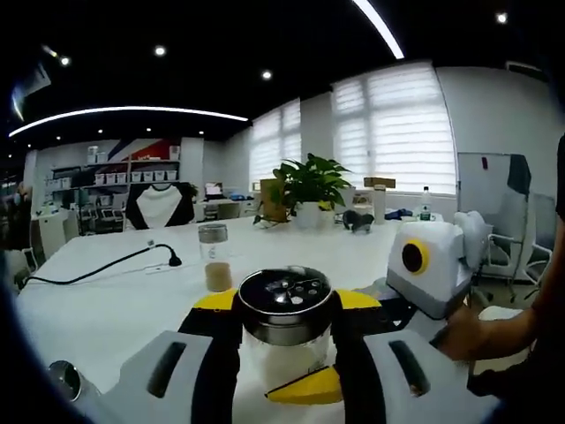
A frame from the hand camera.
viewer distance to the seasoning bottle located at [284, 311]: 7.9 cm
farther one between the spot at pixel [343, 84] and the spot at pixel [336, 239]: the spot at pixel [343, 84]
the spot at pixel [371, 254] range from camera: 50.1 cm
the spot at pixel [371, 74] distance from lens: 195.6 cm
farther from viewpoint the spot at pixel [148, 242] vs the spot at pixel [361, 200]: the spot at pixel [361, 200]
